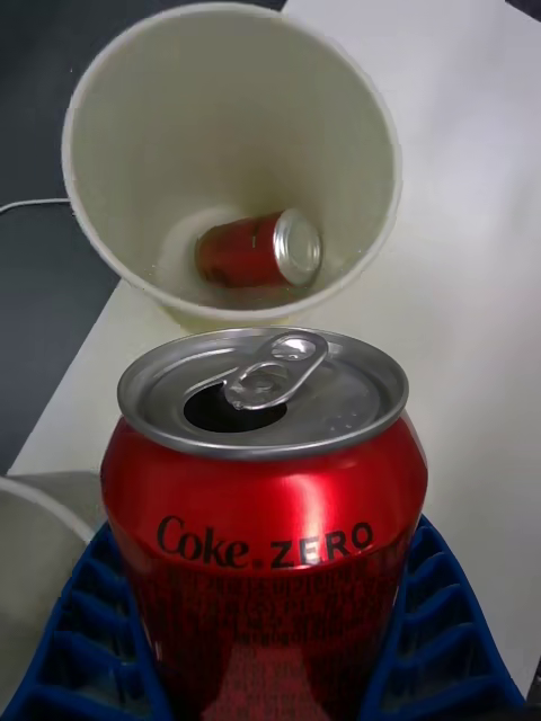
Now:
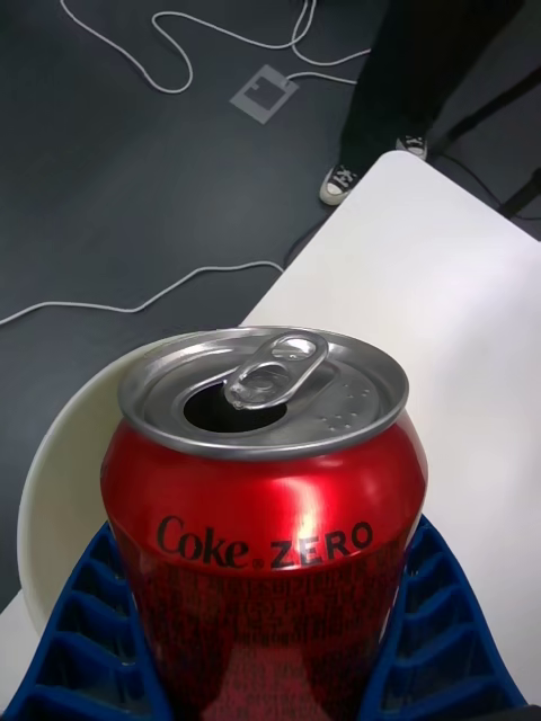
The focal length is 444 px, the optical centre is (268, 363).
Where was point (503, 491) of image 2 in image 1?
[485, 239]
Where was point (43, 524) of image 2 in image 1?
[81, 185]
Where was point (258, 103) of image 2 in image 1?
out of view
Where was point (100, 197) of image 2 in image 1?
[37, 83]
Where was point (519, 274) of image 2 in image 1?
[483, 35]
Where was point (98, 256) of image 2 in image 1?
[50, 148]
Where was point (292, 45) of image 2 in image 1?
out of view
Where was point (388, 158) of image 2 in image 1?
out of view
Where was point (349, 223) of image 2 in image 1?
[308, 1]
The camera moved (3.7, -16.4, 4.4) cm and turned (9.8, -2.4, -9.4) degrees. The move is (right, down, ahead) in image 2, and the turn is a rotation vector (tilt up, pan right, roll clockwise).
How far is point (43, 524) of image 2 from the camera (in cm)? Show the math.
Same point in image 1: (81, 185)
Lens distortion: small
Corrected for the turn = (81, 185) rotated by (-9.8, 2.4, 9.4) degrees = (135, 246)
Shift in y = 246 - 524 = -278 px
Pixels from centre = 246 - 363 = -117 px
Depth = (focal length * move down - pixels from centre * move ahead) / shift = (444 * (-16.4) - (-117) * 4.4) / (-278) = (-7281.6 - (-514.8)) / (-278) = -6766.8 / (-278) = 24.3 cm
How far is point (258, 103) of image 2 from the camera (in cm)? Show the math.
Same point in image 1: out of view, so can't triangulate
Depth by eye: about 163.7 cm
